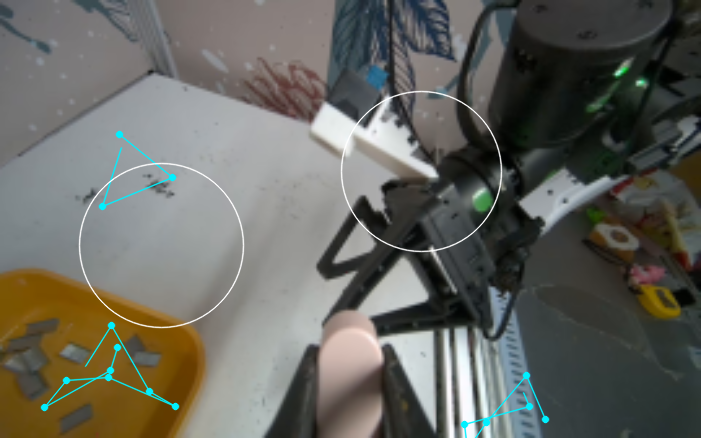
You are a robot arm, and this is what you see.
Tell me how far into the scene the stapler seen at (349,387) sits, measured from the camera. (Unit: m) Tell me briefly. The camera is 0.080 metres from the stapler seen at (349,387).
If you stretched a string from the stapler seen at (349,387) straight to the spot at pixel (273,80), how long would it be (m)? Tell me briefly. Close to 0.653 metres.
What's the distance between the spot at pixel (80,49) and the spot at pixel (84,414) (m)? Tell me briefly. Estimated: 0.581 metres.
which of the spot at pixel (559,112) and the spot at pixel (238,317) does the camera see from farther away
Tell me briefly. My answer is the spot at pixel (238,317).
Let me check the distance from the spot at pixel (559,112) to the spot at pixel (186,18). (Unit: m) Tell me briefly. Estimated: 0.717 metres.
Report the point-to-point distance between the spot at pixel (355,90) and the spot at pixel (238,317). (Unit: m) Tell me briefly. Somewhere around 0.304 metres.
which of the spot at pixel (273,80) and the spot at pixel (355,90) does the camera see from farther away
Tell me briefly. I'd go with the spot at pixel (273,80).
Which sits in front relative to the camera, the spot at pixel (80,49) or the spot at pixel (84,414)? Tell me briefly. The spot at pixel (84,414) sits closer.
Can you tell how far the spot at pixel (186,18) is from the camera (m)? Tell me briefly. About 0.541 metres from the camera.
